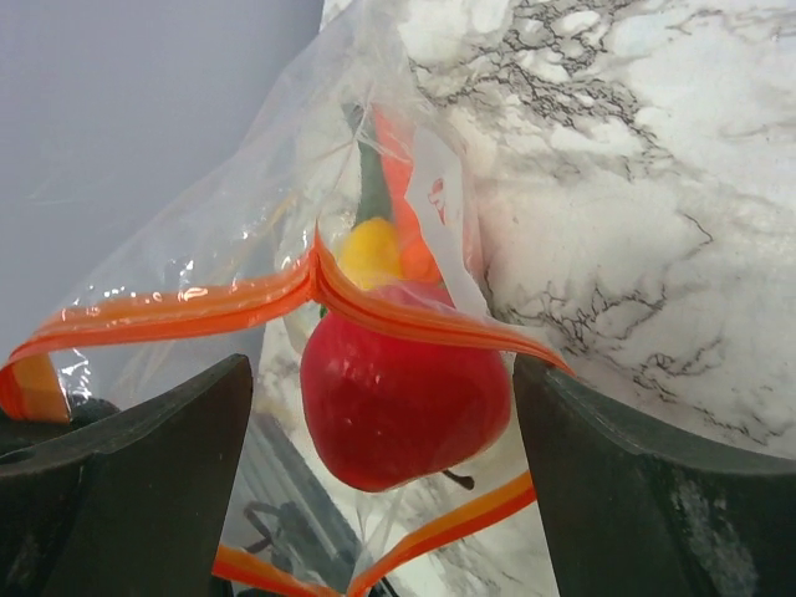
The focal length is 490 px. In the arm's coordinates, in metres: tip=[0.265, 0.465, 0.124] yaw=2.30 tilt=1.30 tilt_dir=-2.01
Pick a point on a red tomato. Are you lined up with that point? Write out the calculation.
Red tomato: pixel (396, 409)
Spot straight below the gripper: (381, 365)
Gap right in the image ≈ 0.006 m
Gap up in the image ≈ -0.013 m
Image right, in the arm's axes = (cos(yaw), sin(yaw)) = (cos(2.30), sin(2.30)) = (-0.666, 0.746)
Image up, in the arm's axes = (-sin(yaw), cos(yaw)) = (-0.746, -0.666)
Move = gap right * image right + gap up * image up = 0.006 * (-0.666, 0.746) + (-0.013) * (-0.746, -0.666) = (0.006, 0.013) m
New position = tip + move = (0.265, 0.465) + (0.006, 0.013) = (0.271, 0.478) m
Length of the move = sqrt(0.006^2 + 0.013^2) = 0.014 m
Lined up (within 0.02 m)? 0.014 < 0.02, so yes
